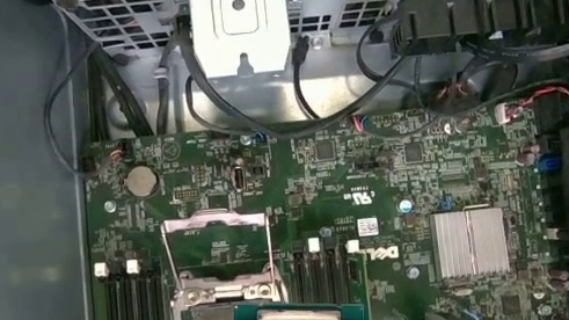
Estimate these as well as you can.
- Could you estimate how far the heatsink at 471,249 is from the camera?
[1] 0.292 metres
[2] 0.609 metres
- 1
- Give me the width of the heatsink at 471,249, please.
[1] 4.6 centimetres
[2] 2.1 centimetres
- 1
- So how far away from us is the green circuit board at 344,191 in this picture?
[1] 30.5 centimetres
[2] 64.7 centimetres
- 1
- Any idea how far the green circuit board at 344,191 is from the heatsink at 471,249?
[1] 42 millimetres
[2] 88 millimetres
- 2
